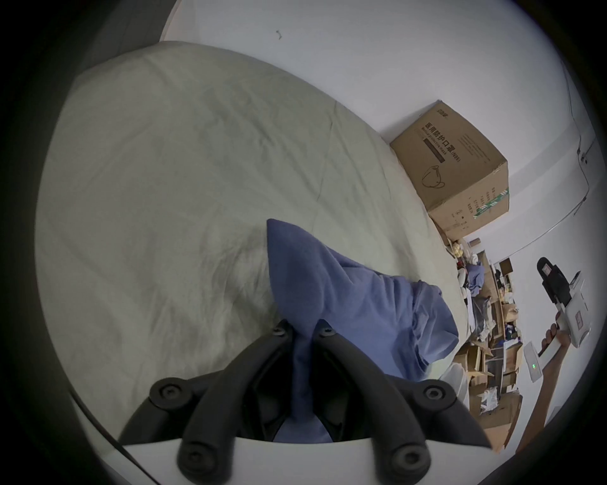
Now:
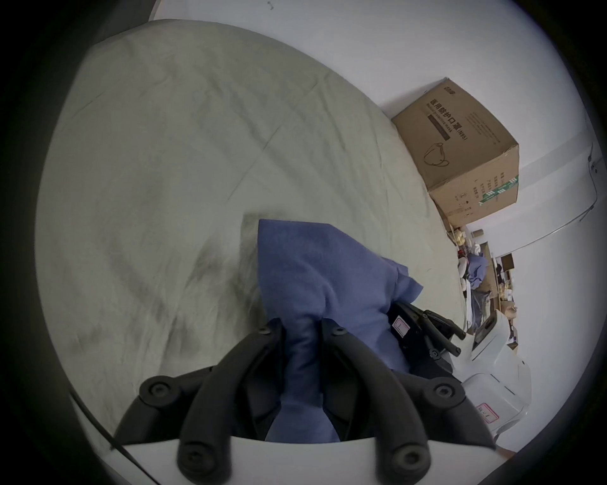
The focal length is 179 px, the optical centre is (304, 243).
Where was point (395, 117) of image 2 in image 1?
[393, 142]
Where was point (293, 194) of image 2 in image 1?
[341, 238]
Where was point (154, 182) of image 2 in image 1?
[250, 233]
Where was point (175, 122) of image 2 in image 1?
[246, 175]
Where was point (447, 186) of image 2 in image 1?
[444, 206]
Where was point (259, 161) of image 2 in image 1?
[316, 212]
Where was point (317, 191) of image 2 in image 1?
[354, 232]
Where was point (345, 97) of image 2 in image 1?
[353, 132]
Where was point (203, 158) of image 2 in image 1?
[280, 212]
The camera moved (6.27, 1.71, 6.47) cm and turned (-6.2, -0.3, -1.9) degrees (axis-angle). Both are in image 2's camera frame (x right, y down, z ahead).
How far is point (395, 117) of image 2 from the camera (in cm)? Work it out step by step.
In image 1: (393, 142)
Lens distortion: too large to triangulate
Depth: about 82.1 cm
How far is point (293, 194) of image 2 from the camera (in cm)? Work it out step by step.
In image 1: (341, 238)
Lens distortion: small
With the camera's turn undone = (341, 238) rotated by (6.2, 0.3, 1.9) degrees = (343, 220)
Parallax in x = 343 - 293 = 50 px
Pixels from centre = 343 - 304 = 39 px
Depth = (focal length * move right - pixels from centre * move ahead) / parallax = (179 * 6.27 - 39 * 6.47) / 50 = (1122.33 - 252.33) / 50 = 870 / 50 = 17.4 cm
